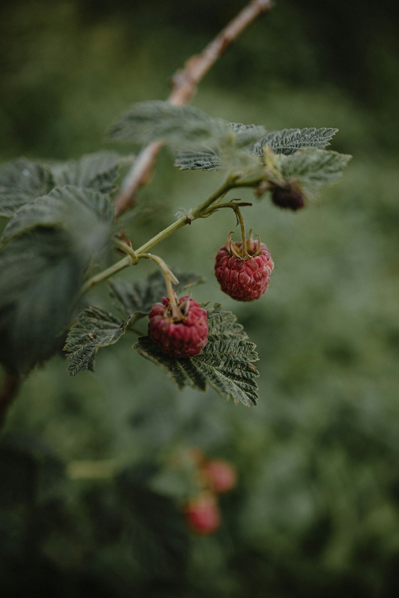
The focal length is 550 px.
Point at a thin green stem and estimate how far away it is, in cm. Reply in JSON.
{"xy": [166, 232], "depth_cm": 15.5}
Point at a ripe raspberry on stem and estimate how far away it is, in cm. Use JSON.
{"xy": [243, 266], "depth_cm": 17.6}
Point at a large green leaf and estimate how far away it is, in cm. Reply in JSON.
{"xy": [213, 361], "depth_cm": 16.5}
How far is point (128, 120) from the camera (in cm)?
13.5
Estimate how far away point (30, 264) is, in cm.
13.0
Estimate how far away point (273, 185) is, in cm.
13.9
